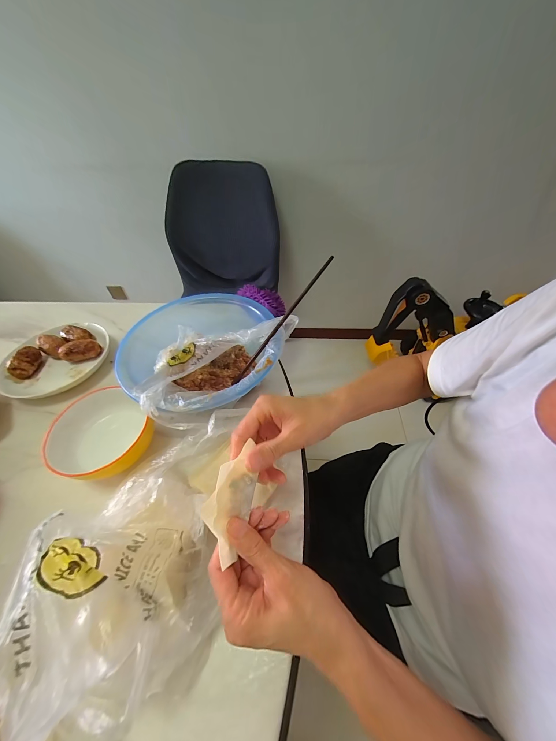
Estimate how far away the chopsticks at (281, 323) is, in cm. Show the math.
Edges: (333, 256), (233, 385)
True size ≈ 24.8 cm
Size in pixels = √((333 - 233)² + (385 - 256)²) = 163 px
Focal length ≈ 250 px
Depth = focal length × true size / size in pixels = 250 × 24.8 / 163 = 38.0 cm
